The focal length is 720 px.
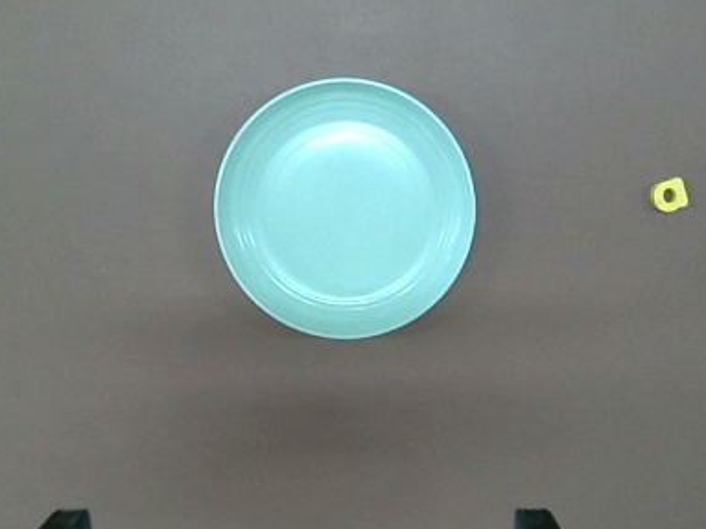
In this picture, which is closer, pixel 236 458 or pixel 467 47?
pixel 467 47

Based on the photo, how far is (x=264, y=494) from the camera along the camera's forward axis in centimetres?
60.2

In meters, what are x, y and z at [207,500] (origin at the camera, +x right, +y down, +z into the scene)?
(-0.123, 0.199, 0.603)

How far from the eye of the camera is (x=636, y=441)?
593 mm

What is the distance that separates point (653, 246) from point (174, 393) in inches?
15.94

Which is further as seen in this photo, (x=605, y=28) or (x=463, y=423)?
(x=463, y=423)

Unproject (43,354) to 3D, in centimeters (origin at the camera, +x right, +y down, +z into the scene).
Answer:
(-25.4, 7.4, 58.4)

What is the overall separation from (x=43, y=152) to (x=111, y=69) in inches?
3.36

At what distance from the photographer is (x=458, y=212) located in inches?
21.40

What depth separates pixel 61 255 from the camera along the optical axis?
0.57 m

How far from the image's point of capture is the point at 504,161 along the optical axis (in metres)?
0.56

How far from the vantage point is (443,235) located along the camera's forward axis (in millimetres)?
550

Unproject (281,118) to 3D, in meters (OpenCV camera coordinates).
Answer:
(-0.054, -0.109, 0.535)

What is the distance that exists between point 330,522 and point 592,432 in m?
0.23

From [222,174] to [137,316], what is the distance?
5.56 inches

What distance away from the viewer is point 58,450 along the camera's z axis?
1.958ft

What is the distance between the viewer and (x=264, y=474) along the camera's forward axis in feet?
1.97

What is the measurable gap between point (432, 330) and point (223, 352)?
17.0 centimetres

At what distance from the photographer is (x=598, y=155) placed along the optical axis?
0.56 m

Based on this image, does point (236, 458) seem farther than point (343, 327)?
Yes

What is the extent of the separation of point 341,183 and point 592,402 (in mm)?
273
